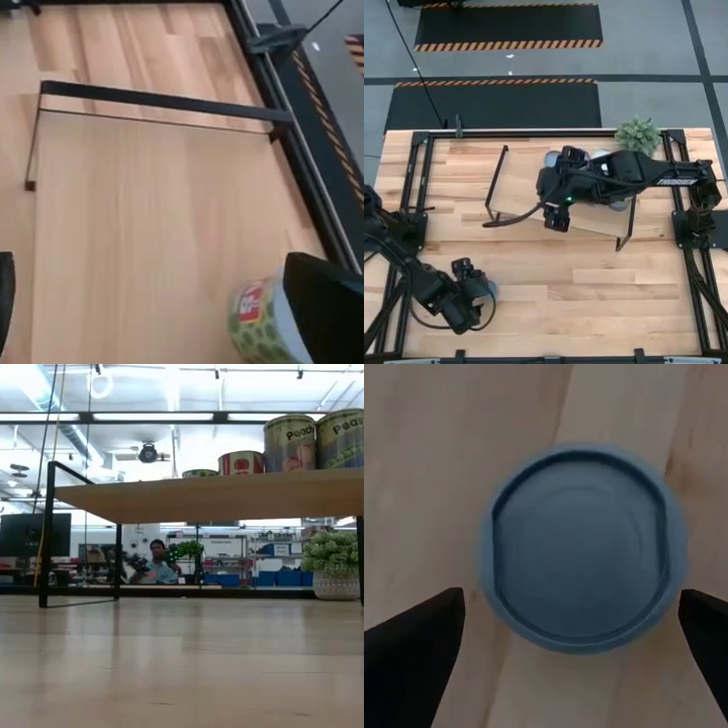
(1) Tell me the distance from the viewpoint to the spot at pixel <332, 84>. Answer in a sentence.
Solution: The spot at pixel <332, 84> sits about 198.6 cm away.
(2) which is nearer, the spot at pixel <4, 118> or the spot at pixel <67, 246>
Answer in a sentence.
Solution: It looks like the spot at pixel <67, 246> is nearer.
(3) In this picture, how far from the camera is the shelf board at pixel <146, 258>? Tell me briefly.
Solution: 29.8 cm, roughly.
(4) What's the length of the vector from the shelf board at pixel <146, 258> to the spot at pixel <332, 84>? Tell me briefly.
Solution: 187.6 cm or so.
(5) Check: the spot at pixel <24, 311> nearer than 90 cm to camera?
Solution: Yes
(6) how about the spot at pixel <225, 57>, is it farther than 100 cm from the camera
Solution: No
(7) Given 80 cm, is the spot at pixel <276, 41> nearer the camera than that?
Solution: Yes
